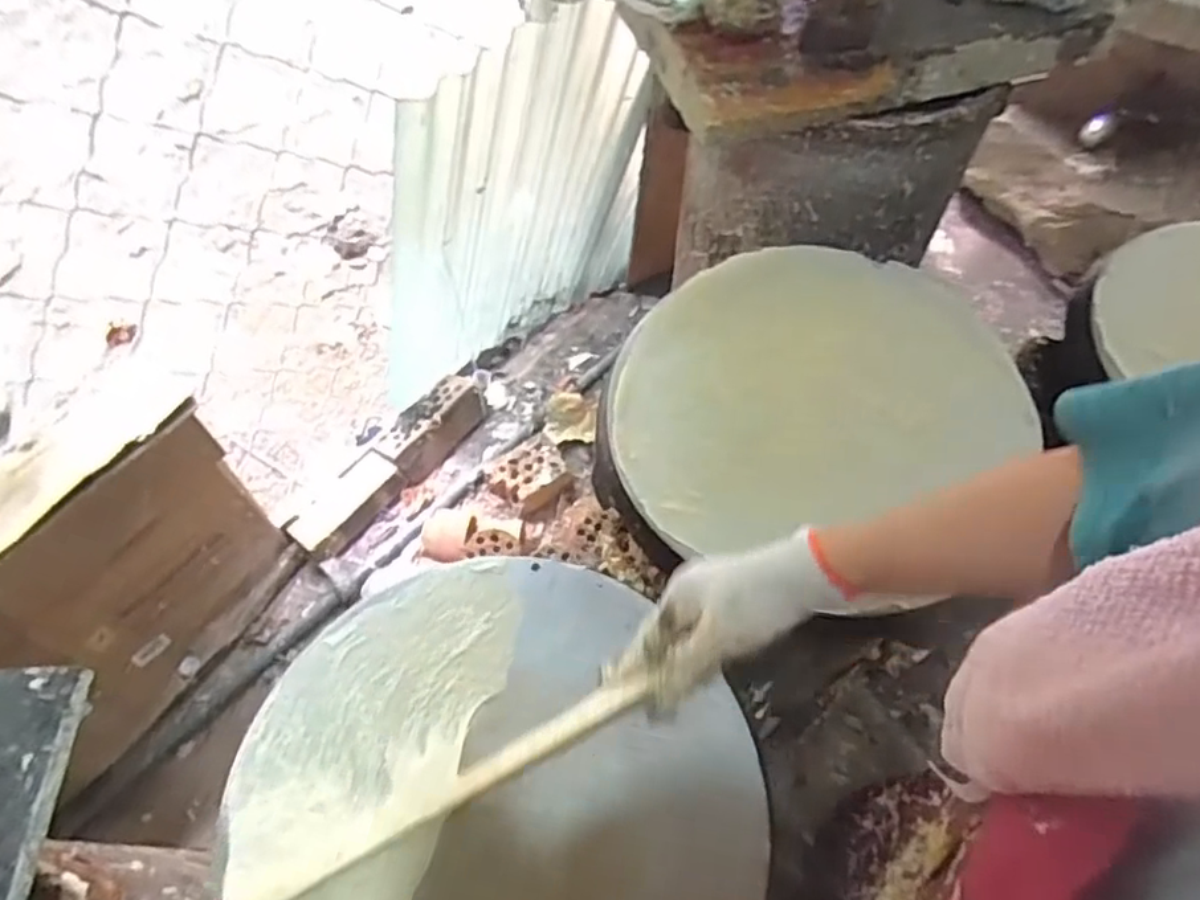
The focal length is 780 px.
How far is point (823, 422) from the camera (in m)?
0.694
